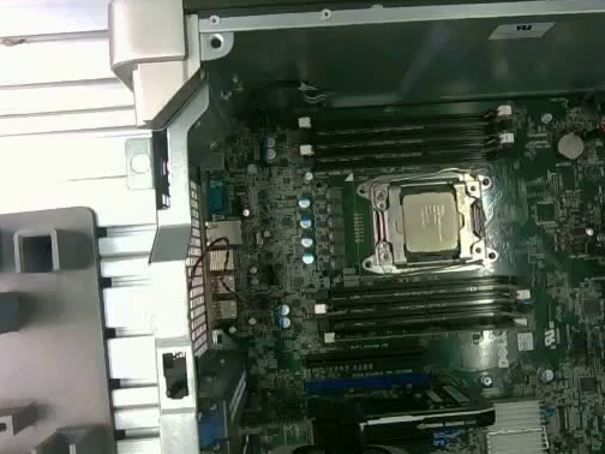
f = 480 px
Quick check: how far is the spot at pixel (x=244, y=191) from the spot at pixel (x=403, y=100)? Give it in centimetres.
14
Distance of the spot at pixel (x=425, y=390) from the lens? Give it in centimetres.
32
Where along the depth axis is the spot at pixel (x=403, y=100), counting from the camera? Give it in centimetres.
36
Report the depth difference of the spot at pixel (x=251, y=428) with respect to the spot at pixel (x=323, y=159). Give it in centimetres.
-7
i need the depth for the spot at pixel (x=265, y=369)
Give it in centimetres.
35
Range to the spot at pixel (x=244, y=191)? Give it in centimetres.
36
